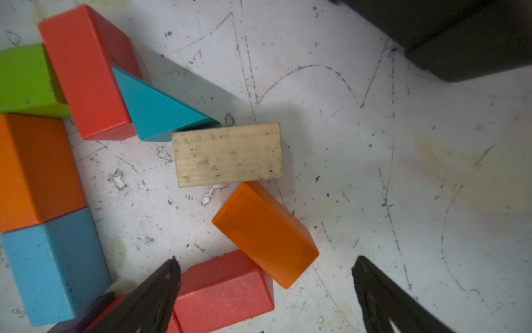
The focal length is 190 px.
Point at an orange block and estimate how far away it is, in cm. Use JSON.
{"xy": [253, 220], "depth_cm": 10.6}
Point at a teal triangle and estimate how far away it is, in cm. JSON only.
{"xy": [159, 115], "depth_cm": 10.0}
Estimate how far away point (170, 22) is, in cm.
12.3
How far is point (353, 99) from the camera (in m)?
0.129
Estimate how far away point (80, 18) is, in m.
0.096
